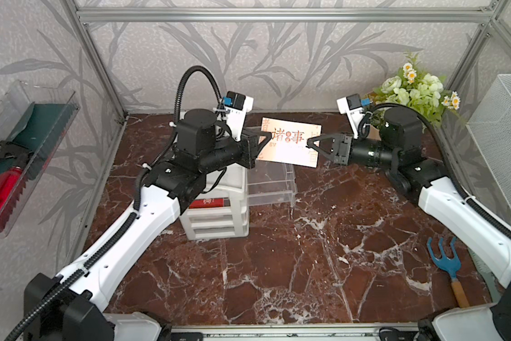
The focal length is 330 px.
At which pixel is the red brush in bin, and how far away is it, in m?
(1, 195), 0.598 m
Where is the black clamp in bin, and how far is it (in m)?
(8, 150), 0.672 m
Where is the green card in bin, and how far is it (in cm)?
(49, 124), 69.8 cm
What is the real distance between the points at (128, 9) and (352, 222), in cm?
88.5
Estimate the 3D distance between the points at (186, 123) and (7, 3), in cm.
54.0
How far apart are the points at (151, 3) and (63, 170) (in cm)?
53.1
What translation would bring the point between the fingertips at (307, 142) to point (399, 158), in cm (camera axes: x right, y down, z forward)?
15.5, 3.0, -12.3
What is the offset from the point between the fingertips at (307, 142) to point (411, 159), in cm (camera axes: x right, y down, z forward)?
18.3, 3.1, -11.0
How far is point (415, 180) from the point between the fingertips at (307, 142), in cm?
24.2
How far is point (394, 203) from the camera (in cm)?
99.9
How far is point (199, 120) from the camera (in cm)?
56.6
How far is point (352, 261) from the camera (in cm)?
88.7
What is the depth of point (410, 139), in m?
0.597
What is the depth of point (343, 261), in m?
0.886
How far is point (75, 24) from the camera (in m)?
0.960
